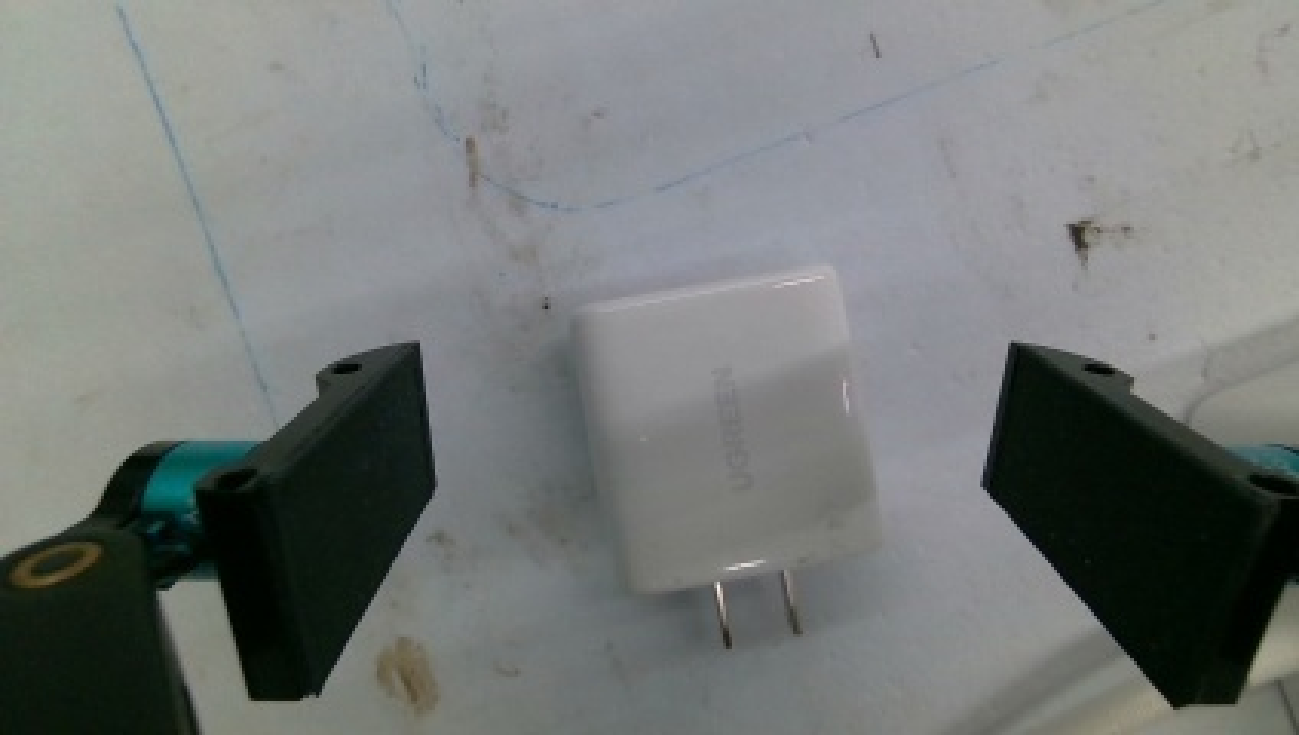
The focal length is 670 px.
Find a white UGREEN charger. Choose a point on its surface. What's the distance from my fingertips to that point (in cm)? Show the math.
Where the fingertips would meet: at (706, 411), depth ≈ 11.4 cm
White UGREEN charger: at (715, 359), depth ≈ 11.0 cm
Ahead = object depth - fingertip depth = 11.0 - 11.4 = -0.4 cm
Right of the fingertips ≈ 0.1 cm
Down from the fingertips ≈ -0.9 cm
Distance = √(ahead² + right² + down²) = √((-0.4)² + 0.1² + (-0.9)²) = 1.0 cm
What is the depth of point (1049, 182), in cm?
13.8
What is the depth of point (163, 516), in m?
0.073
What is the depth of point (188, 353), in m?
0.136
